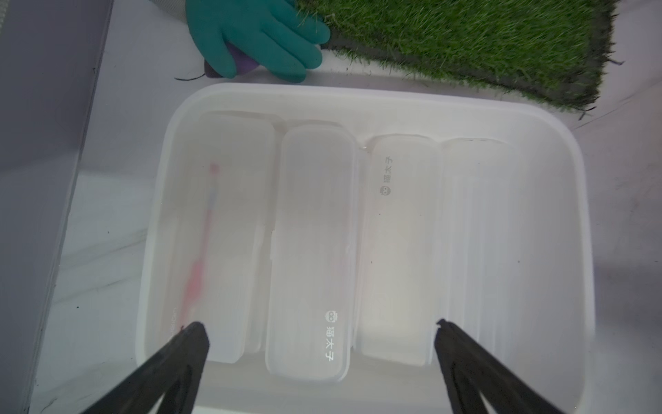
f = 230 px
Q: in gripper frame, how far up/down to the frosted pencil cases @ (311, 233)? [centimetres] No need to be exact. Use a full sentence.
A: The gripper's vertical error to the frosted pencil cases @ (311, 233), expressed in its own frame, is 3 centimetres down.
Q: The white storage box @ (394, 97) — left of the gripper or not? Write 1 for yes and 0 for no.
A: 0
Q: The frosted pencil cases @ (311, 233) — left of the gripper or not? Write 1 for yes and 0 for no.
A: 1
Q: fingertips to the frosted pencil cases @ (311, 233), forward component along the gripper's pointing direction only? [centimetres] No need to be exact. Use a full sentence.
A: Counting only the direction the gripper points, the frosted pencil cases @ (311, 233) is ahead of the jaw tips by 12 centimetres.
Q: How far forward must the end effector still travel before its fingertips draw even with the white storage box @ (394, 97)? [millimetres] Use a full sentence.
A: Moving straight along its axis, the tool tip reaches the level of the white storage box @ (394, 97) after 156 millimetres.
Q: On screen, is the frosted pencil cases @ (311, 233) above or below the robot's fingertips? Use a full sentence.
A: In the picture, the frosted pencil cases @ (311, 233) is above the robot's fingertips.
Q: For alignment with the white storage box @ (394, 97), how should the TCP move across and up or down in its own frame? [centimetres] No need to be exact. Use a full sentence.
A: Aligning the claw with the white storage box @ (394, 97) in the gripper frame takes 6 centimetres right and 7 centimetres up.
